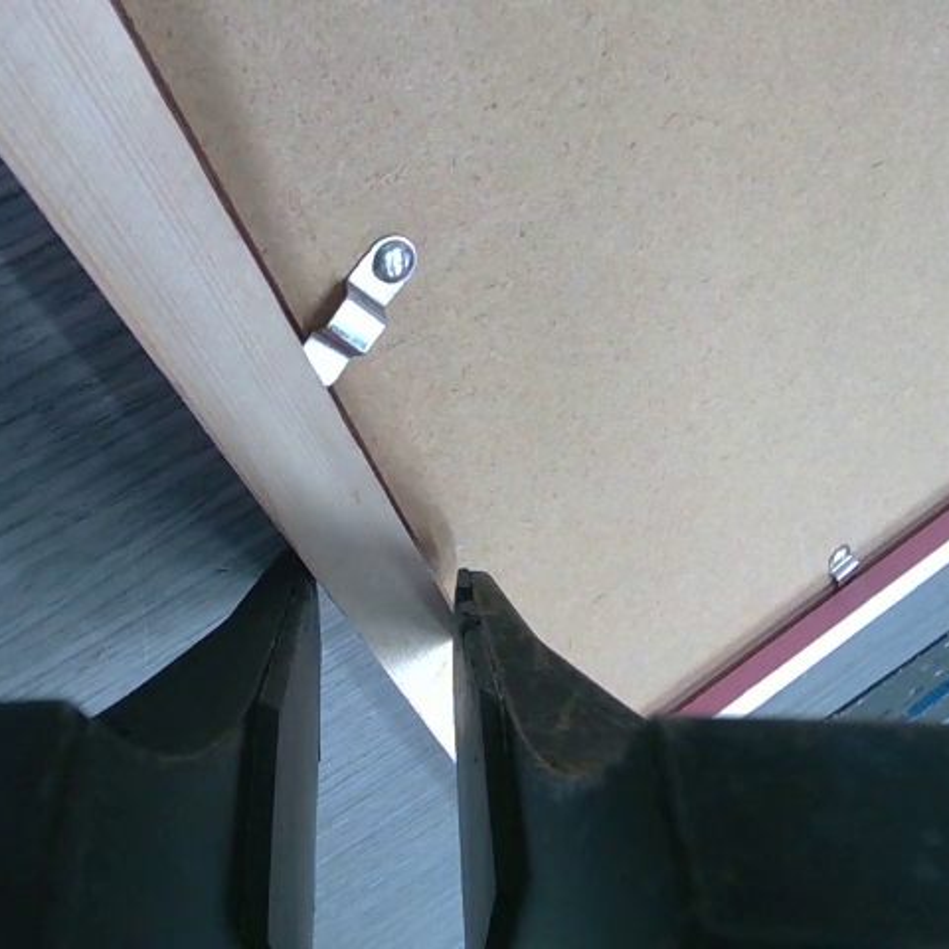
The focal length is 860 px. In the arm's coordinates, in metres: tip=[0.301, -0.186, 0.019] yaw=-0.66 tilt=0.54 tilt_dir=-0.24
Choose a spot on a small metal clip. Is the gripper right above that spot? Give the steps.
Small metal clip: pixel (350, 335)
Where the gripper would land: (392, 581)
Gap right in the picture ≈ -0.005 m
Gap up in the picture ≈ 0.048 m
Picture right, in the arm's axes = (cos(yaw), sin(yaw)) = (cos(-0.66), sin(-0.66)) = (0.790, -0.613)
Picture up, in the arm's axes = (-sin(yaw), cos(yaw)) = (0.613, 0.790)
Move = gap right × picture right + gap up × picture up = -0.005 × (0.790, -0.613) + 0.048 × (0.613, 0.790) = (0.025, 0.041) m
New position = tip + move = (0.301, -0.186) + (0.025, 0.041) = (0.326, -0.145) m
Distance to move = √(0.025² + 0.041²) = 0.048 m
Lined up (within 0.02 m)? 0.048 ≥ 0.02, so no
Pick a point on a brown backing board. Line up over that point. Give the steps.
Brown backing board: pixel (809, 232)
Where the gripper would land: (392, 581)
Gap right in the picture ≈ 0.084 m
Gap up in the picture ≈ 0.048 m
Picture right, in the arm's axes = (cos(yaw), sin(yaw)) = (cos(-0.66), sin(-0.66)) = (0.790, -0.613)
Picture up, in the arm's axes = (-sin(yaw), cos(yaw)) = (0.613, 0.790)
Move = gap right × picture right + gap up × picture up = 0.084 × (0.790, -0.613) + 0.048 × (0.613, 0.790) = (0.096, -0.014) m
New position = tip + move = (0.301, -0.186) + (0.096, -0.014) = (0.397, -0.200) m
Distance to move = √(0.096² + (-0.014)²) = 0.097 m
Lined up to begin with (within 0.02 m)? 0.097 ≥ 0.02, so no
